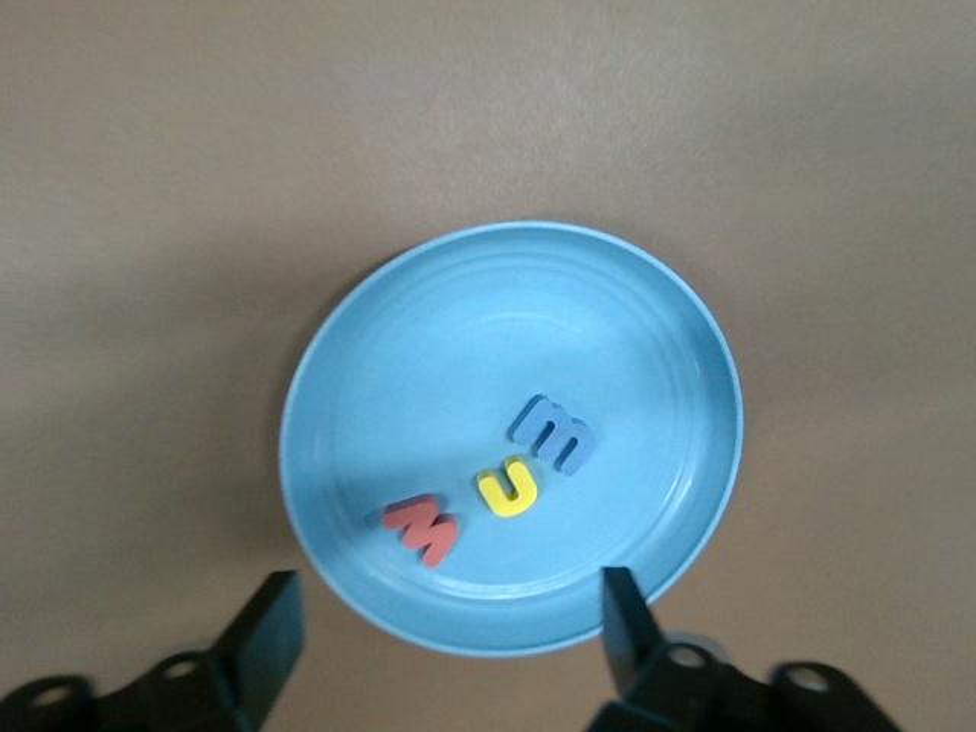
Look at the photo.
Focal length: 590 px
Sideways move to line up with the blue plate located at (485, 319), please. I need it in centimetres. right 0.9
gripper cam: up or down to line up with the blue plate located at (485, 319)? up
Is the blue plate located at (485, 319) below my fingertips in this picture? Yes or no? No.
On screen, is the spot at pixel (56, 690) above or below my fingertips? Below.
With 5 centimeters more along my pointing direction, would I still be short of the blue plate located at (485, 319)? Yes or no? Yes.
